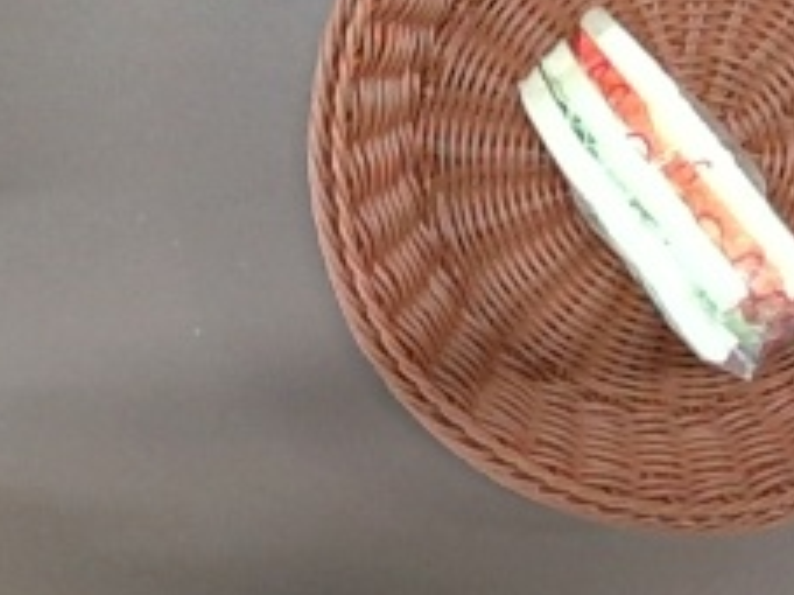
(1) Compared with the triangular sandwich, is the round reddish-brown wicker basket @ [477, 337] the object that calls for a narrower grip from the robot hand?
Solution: No
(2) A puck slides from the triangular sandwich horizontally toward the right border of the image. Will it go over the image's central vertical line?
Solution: No
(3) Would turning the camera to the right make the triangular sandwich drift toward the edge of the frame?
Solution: No
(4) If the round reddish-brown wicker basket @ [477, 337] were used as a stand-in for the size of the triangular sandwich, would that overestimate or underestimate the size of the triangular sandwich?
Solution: Overestimate
